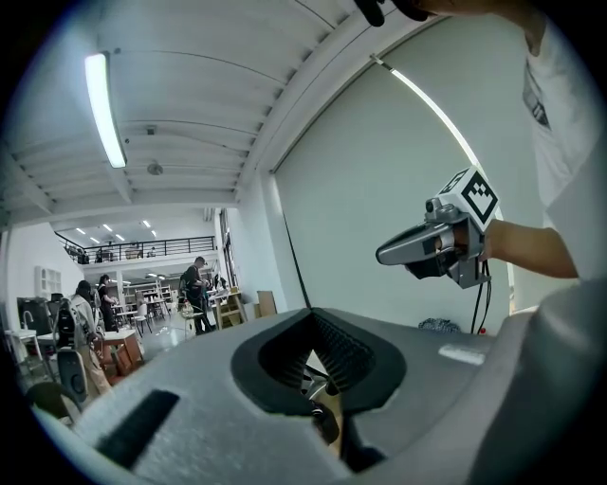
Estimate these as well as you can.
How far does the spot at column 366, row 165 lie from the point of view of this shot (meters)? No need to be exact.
0.95 meters.
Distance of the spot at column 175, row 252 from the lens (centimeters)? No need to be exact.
485 centimeters.
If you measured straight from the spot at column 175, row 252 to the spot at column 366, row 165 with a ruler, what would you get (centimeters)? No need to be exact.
730 centimeters.
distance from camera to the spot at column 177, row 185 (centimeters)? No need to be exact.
186 centimeters.
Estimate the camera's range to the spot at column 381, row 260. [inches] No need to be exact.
8 inches.
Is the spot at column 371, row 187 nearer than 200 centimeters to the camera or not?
Yes.
